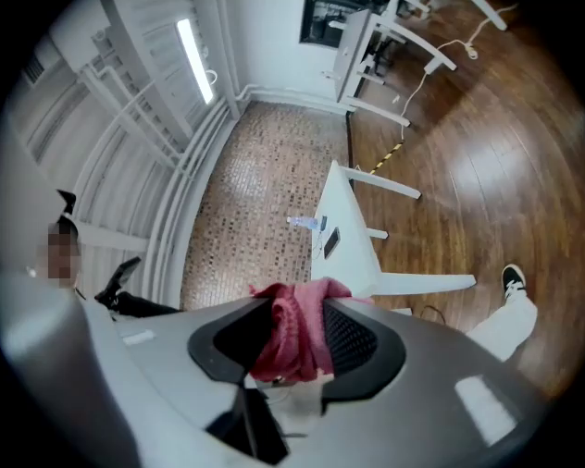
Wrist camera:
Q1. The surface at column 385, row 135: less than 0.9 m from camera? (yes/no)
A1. No

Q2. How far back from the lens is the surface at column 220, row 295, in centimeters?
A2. Around 174.5 cm.

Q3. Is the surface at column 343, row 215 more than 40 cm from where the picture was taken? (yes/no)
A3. Yes

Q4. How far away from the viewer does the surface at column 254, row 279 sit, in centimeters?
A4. That's 182.8 cm.

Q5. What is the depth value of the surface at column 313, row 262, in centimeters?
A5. About 98.6 cm from the camera.

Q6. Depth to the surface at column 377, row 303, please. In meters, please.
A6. Looks like 1.185 m.

